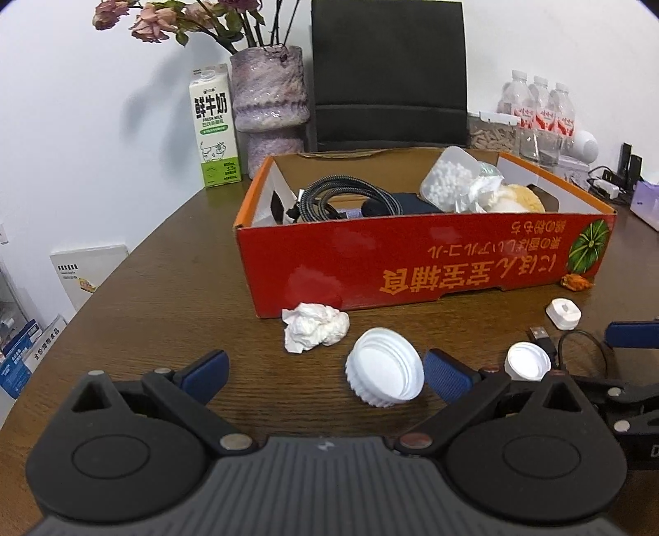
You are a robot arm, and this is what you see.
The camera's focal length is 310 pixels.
How much distance separates the camera from the spot at 439,234? Answer in mm. Number only. -> 181
So which is further, the spot at 287,393 or the spot at 367,491? -> spot at 287,393
I'd like the distance from the camera to the spot at 538,126. Answer in mm. Number only. -> 462
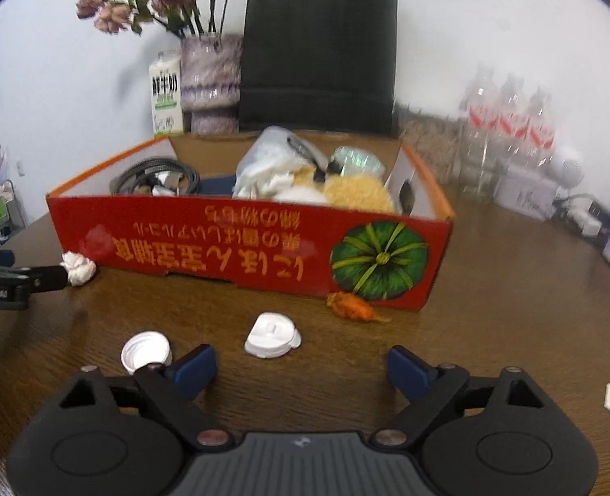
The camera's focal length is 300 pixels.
How much distance separates the camera from the spot at 279,105? Answer in mm. Number only. -> 463
So which is further, the spot at 237,271 or the spot at 68,125? -> spot at 68,125
I'd like the distance from the camera to the spot at 248,237. Answer in mm. Number only. -> 183
